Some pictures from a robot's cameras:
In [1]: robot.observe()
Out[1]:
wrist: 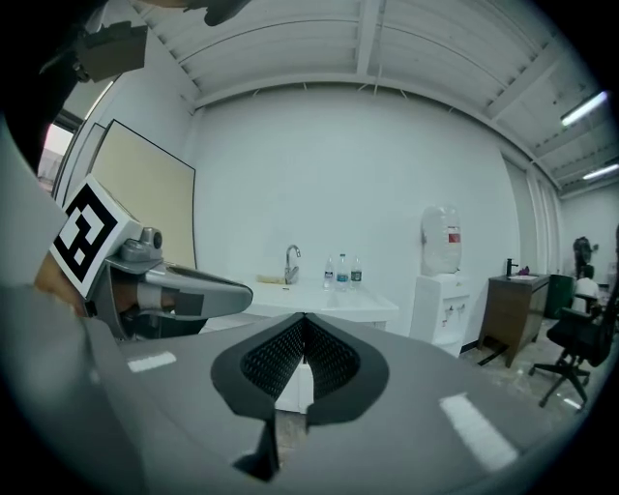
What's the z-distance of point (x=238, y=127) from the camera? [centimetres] around 115.2 cm
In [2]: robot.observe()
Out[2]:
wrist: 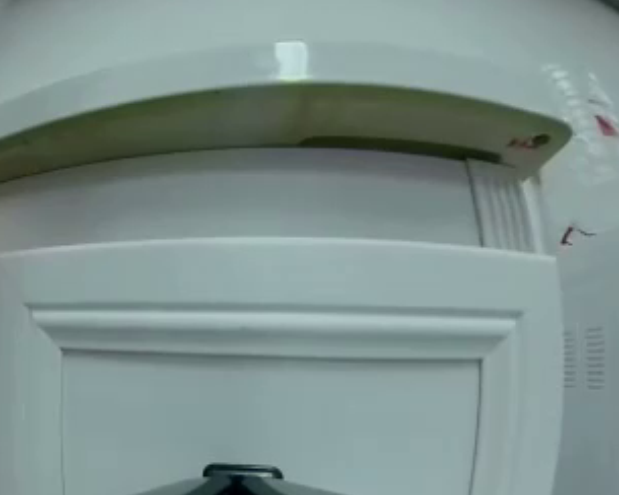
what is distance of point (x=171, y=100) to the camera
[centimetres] around 18.1 cm
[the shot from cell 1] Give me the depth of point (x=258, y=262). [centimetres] around 104.5 cm
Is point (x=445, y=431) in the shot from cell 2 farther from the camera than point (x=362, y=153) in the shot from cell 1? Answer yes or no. no
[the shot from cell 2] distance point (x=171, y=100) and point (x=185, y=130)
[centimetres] around 2.8 cm
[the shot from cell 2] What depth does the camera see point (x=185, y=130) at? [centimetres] around 20.6 cm
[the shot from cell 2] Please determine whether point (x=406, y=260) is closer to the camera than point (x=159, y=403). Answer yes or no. no
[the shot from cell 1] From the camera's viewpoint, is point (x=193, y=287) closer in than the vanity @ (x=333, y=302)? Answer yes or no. yes
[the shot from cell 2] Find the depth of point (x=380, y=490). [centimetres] around 10.7 cm
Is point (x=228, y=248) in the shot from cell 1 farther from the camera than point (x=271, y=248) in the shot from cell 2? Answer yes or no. yes
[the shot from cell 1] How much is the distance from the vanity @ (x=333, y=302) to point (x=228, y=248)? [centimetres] around 91.2 cm
